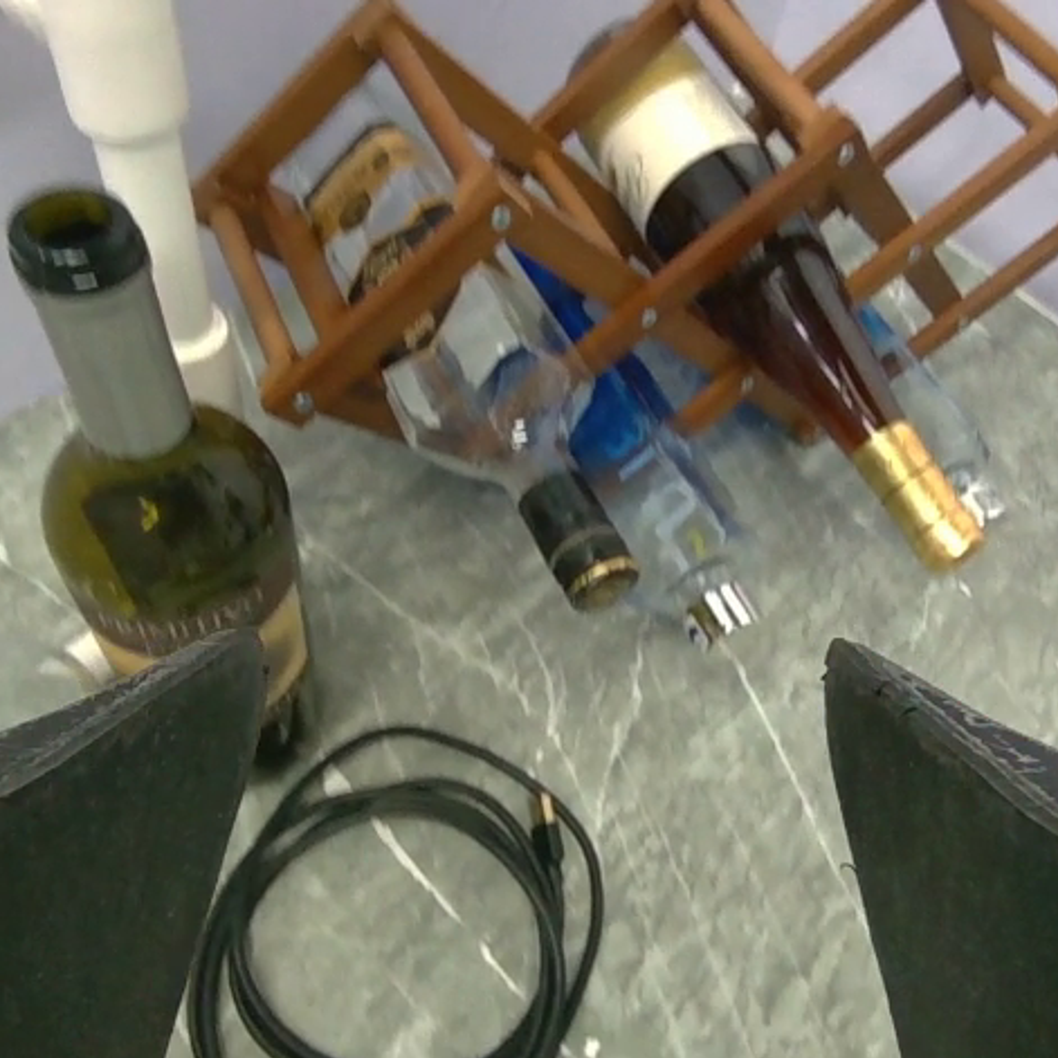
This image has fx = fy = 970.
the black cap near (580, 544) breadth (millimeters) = 26
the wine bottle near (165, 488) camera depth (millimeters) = 278
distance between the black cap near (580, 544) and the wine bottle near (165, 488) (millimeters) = 140
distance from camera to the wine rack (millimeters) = 351
